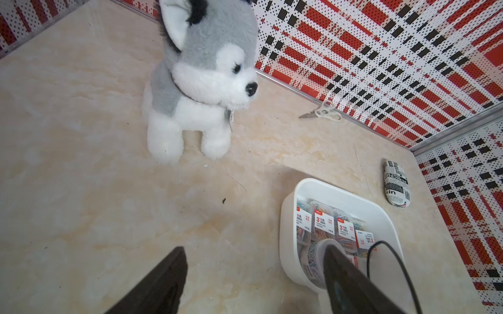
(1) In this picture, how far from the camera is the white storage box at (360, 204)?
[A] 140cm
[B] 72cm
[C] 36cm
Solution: [C] 36cm
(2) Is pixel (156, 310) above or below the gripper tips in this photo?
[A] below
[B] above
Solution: [A] below
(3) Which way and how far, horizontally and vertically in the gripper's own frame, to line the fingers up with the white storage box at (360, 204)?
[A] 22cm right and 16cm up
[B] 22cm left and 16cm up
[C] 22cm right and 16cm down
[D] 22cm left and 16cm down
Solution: [C] 22cm right and 16cm down
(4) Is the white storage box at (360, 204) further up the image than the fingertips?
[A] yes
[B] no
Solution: [A] yes
